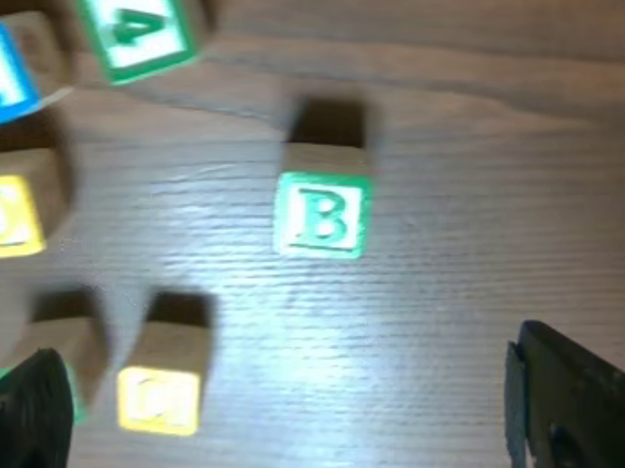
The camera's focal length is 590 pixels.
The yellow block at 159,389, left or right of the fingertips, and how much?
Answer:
left: 4.4 cm
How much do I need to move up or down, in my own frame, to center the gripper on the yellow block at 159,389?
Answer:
down: 9.7 cm
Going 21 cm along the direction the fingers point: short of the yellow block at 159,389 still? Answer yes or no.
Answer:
no
